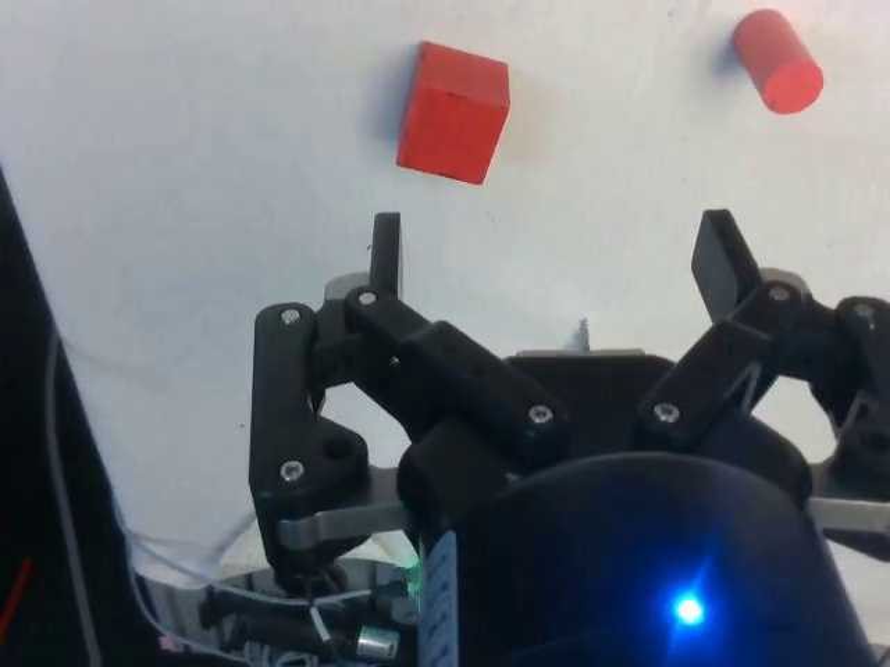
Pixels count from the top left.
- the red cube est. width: 50 millimetres
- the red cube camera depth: 427 millimetres
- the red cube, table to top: 52 millimetres
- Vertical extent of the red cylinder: 59 millimetres
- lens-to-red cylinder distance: 412 millimetres
